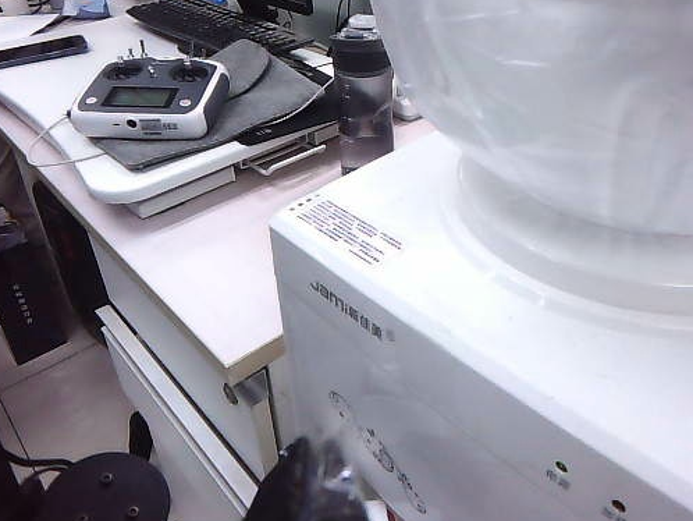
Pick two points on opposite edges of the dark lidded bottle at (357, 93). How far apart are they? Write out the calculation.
Physical span ≈ 6.4 cm
Opposite edges: (339, 95), (391, 91)
Span in the image = sqrt((391 - 339)^2 + (95 - 91)^2) = 52 px
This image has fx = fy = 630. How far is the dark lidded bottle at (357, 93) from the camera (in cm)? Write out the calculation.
Distance from the camera = focal length * physical span / span in the image = 630 * 6.4 / 52 = 77.5 cm
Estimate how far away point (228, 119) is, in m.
0.824
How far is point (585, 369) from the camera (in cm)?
25.9
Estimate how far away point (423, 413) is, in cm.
30.9
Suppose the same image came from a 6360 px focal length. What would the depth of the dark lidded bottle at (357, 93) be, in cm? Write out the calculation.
Distance from the camera = focal length * physical span / span in the image = 6360 * 6.4 / 52 = 782.8 cm
